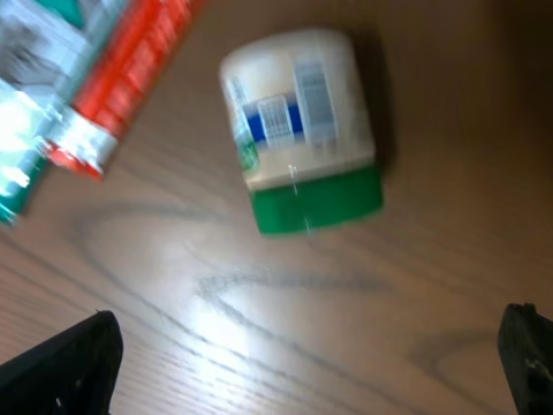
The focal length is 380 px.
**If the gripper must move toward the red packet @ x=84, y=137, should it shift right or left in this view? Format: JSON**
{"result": "left"}

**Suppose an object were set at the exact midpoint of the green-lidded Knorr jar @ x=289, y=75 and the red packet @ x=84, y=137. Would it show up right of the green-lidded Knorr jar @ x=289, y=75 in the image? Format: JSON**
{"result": "no"}

